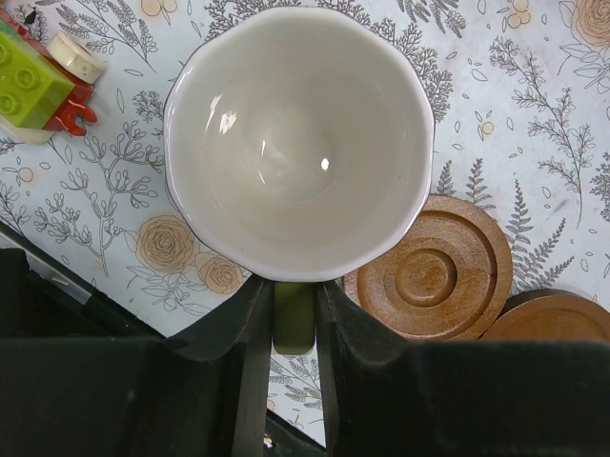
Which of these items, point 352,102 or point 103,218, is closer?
point 352,102

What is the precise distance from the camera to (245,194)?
0.426 ft

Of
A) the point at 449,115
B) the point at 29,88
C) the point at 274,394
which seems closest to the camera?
the point at 29,88

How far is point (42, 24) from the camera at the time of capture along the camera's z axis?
0.216 meters

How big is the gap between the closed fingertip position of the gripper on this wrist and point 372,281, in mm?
106

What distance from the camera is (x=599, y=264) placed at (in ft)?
0.824

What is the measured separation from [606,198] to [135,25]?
0.315m

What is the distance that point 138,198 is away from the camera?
0.780 feet

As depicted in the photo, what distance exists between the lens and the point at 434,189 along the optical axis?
0.785 ft

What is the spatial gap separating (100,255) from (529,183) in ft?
0.931

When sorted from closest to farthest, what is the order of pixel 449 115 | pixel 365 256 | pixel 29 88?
pixel 365 256 → pixel 29 88 → pixel 449 115

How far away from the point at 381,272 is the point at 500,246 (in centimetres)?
7.7

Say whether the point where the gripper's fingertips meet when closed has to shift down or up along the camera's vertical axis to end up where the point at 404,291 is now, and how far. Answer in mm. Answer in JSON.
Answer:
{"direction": "down", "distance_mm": 22}

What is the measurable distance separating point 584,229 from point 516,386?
0.276 m

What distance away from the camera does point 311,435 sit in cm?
27.6

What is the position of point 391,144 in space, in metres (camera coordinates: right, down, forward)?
(0.030, -0.028, 0.119)

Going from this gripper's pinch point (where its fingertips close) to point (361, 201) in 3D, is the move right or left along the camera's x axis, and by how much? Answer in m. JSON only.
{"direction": "right", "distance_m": 0.023}

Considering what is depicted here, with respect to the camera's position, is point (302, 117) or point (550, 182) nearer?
point (302, 117)

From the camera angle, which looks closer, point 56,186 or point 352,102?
point 352,102

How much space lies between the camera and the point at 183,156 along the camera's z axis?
0.113m

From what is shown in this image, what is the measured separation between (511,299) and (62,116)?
0.302m

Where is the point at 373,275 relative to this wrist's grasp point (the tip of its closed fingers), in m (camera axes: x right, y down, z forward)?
(0.050, 0.010, 0.092)

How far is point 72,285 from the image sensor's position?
0.811 ft

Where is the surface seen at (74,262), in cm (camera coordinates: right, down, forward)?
(-14.8, 2.0, 24.6)

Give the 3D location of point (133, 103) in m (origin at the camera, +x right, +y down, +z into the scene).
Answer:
(-0.100, -0.078, 0.226)

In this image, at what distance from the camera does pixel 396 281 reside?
245 mm

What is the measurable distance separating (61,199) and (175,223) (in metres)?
0.074
